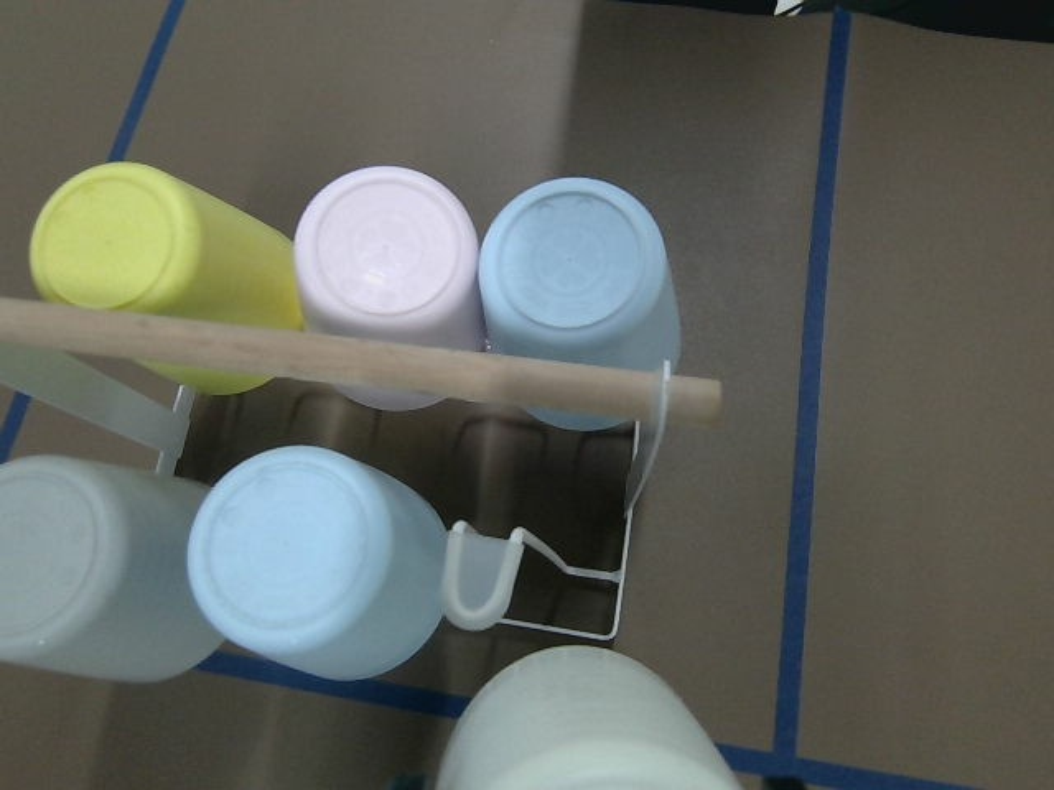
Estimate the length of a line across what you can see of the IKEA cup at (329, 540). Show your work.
Actual span ≈ 5.7 cm
Edge pixels: (278, 660), (362, 465)
Span in the image = √((362 − 278)² + (660 − 465)²) = 212 px
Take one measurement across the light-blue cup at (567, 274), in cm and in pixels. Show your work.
Actual span ≈ 5.7 cm
Edge pixels: (480, 274), (669, 274)
Span in the image = 669 − 480 = 189 px
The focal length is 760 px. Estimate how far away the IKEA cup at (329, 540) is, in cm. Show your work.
Depth = focal length × actual span ÷ span in the image = 760 × 5.7 ÷ 212 = 20.4 cm
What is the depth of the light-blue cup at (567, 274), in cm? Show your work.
Depth = focal length × actual span ÷ span in the image = 760 × 5.7 ÷ 189 = 22.9 cm
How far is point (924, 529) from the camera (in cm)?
35.6
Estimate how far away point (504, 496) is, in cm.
37.1
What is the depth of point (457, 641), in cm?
35.1
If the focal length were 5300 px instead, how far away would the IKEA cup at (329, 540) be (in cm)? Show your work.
Depth = focal length × actual span ÷ span in the image = 5300 × 5.7 ÷ 212 = 142.5 cm
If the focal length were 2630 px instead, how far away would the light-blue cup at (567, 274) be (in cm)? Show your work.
Depth = focal length × actual span ÷ span in the image = 2630 × 5.7 ÷ 189 = 79.3 cm
